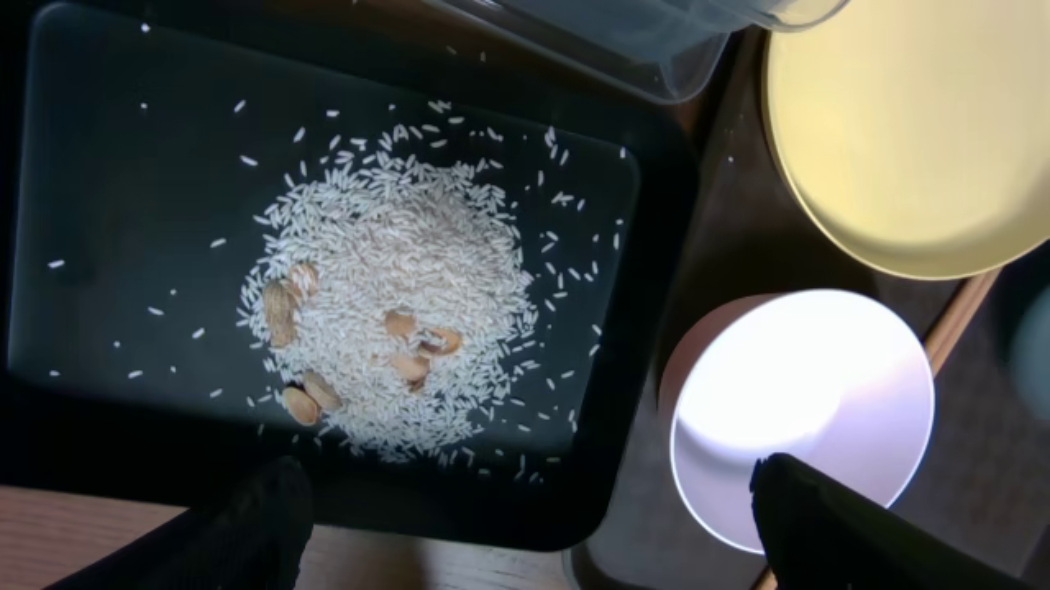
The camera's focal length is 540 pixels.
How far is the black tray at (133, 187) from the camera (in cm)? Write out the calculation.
Real span ≈ 26.5 cm
Opposite edges: (12, 231), (660, 312)
Span in the image = √((660 - 12)² + (312 - 231)²) = 653 px
Distance from the camera = focal length · real span / span in the image = 540 · 26.5 / 653 = 21.9 cm
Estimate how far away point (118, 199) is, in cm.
21.5
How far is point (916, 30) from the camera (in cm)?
24.2
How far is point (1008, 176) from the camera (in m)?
0.259
